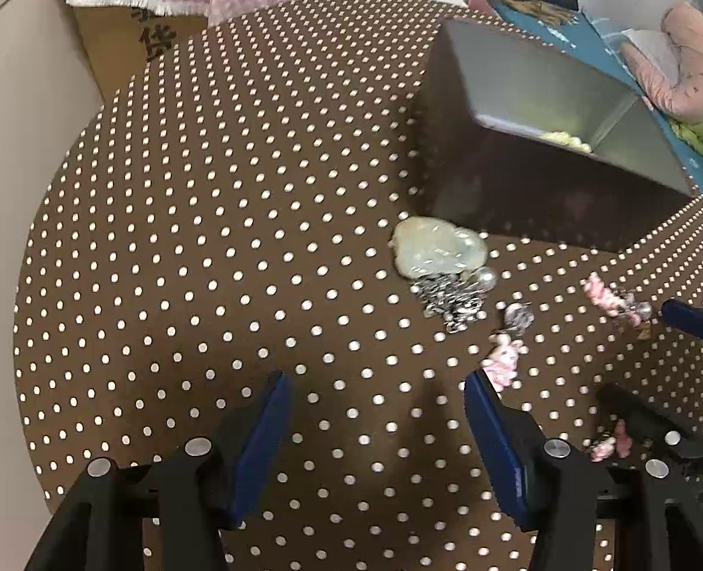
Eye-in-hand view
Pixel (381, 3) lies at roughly 27.1 cm from the camera.
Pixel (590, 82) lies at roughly 16.4 cm from the camera.
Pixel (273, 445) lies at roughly 9.4 cm from the camera.
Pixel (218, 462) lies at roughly 7.2 cm from the camera.
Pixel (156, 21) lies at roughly 57.3 cm from the camera.
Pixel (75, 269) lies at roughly 14.4 cm from the camera.
